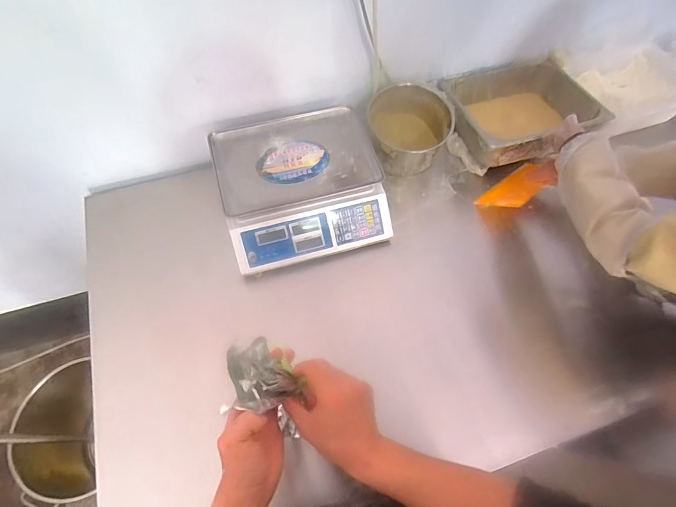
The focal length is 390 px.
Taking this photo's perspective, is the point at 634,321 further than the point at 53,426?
No

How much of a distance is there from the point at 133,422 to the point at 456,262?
2.593ft

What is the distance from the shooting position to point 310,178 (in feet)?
2.636

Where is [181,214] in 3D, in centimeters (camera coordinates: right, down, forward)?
(-30.5, -7.5, 75.3)

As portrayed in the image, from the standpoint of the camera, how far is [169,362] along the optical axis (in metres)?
0.756

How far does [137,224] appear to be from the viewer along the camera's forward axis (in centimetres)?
72.5

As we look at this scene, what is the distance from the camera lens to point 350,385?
0.482 meters

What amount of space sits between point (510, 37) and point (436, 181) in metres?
0.394

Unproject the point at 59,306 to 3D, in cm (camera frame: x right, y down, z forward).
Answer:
(-123.3, 23.5, 170.8)

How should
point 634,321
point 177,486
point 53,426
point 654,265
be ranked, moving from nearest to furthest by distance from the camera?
1. point 654,265
2. point 177,486
3. point 634,321
4. point 53,426

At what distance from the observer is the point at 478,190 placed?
95.3 cm

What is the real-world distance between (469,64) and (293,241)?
2.133 ft

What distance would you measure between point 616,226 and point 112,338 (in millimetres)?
906

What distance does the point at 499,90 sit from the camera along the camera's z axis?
3.420ft

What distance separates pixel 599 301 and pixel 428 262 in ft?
1.290

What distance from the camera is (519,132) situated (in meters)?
1.039

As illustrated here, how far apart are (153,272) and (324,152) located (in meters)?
0.427

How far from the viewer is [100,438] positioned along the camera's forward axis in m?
0.670

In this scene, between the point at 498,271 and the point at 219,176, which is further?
the point at 498,271

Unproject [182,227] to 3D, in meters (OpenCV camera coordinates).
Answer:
(-0.306, -0.052, 0.758)

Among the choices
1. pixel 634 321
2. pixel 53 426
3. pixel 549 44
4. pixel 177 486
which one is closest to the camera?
pixel 177 486

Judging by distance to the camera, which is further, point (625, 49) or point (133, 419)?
point (625, 49)

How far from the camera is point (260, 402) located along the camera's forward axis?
439 mm
